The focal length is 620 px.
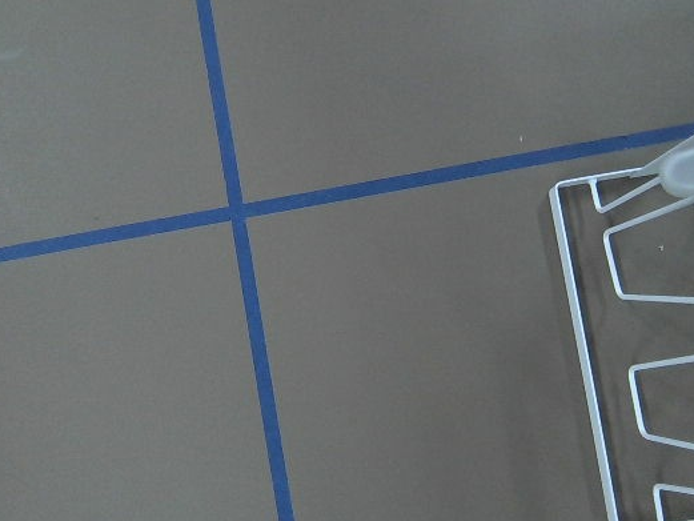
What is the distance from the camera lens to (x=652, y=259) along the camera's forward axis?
1.353 feet

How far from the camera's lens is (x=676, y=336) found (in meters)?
0.405

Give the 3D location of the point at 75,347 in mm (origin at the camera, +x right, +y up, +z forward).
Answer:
(-185, -59, 420)

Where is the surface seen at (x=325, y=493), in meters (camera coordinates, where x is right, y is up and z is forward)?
(-0.014, -0.153, 0.401)

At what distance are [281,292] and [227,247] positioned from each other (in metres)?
0.049

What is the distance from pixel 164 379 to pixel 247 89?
20.8 centimetres

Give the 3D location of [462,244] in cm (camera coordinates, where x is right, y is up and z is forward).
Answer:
(7.8, 1.1, 41.9)

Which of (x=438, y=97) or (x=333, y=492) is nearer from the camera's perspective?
(x=333, y=492)

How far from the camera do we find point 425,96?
1.423 ft

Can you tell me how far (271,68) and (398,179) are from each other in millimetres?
120

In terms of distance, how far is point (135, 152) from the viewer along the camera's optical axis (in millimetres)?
436

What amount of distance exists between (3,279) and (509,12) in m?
0.399

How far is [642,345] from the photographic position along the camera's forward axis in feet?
1.330

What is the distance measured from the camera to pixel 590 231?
1.365 ft

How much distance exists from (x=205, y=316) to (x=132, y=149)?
129 millimetres

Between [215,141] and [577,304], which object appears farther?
[215,141]

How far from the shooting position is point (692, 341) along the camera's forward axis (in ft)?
1.327

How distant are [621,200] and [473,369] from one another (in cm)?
14.0

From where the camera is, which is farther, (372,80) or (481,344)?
(372,80)

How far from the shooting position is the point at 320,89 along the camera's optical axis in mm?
437

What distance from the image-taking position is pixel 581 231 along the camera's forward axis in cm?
41.6
